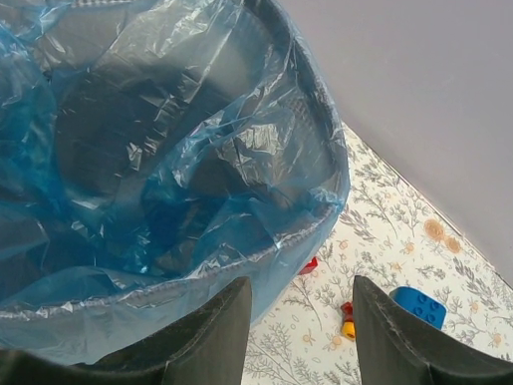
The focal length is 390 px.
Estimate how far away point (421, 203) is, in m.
0.670
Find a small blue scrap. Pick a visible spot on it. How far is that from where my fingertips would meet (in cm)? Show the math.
Where the fingertips would meet: pixel (301, 285), depth ≈ 14.9 cm
Small blue scrap: pixel (418, 304), depth ≈ 42.8 cm
Ahead = object depth - fingertip depth = 42.8 - 14.9 = 27.9 cm
Right of the fingertips ≈ 12.6 cm
Down from the fingertips ≈ 5.7 cm
Distance = sqrt(ahead^2 + right^2 + down^2) = sqrt(27.9^2 + 12.6^2 + 5.7^2) = 31.1 cm
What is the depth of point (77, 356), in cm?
17.9
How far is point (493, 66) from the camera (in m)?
0.512
